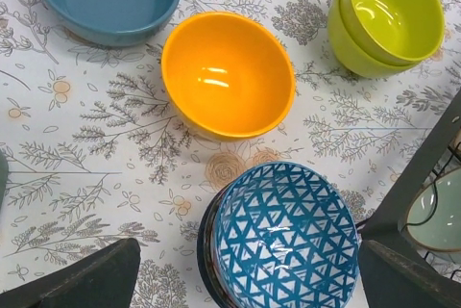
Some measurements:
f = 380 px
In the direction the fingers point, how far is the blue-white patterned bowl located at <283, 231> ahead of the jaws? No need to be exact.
98 millimetres
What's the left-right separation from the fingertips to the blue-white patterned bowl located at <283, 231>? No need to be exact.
right 27 millimetres
